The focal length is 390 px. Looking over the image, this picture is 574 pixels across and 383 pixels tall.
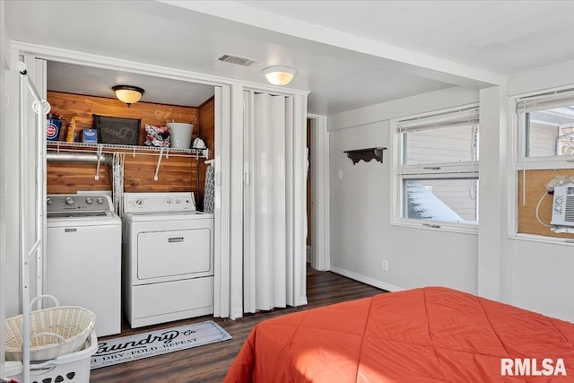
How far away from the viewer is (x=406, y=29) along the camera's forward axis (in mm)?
2375

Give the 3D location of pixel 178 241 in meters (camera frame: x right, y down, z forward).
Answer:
(-0.95, 0.44, 3.46)

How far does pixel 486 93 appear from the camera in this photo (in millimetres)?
3346

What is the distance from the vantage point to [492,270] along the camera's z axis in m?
3.33

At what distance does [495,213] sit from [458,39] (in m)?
1.52

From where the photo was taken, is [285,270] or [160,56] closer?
[160,56]

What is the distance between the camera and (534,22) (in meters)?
2.29

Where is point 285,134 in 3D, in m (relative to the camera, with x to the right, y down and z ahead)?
(-0.01, -0.56, 3.85)

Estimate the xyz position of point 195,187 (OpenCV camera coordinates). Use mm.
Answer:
(-1029, -51, 4457)

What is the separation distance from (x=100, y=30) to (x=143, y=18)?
40 centimetres

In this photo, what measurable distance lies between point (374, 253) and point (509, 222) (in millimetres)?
1669

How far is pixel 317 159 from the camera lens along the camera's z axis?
5398mm

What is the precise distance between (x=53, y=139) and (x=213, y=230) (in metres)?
1.65

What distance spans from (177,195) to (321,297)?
1.89 metres

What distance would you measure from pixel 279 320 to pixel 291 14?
63.5 inches

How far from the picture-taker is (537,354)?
1437 mm

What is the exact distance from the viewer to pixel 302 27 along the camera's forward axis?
89.2 inches

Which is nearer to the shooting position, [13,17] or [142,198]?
[13,17]

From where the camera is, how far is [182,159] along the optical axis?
4.37m

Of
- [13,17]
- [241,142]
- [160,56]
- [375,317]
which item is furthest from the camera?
[241,142]

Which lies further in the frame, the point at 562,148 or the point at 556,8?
the point at 562,148

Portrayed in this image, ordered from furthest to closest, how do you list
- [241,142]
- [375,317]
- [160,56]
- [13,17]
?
[241,142]
[160,56]
[13,17]
[375,317]

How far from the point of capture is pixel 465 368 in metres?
1.33
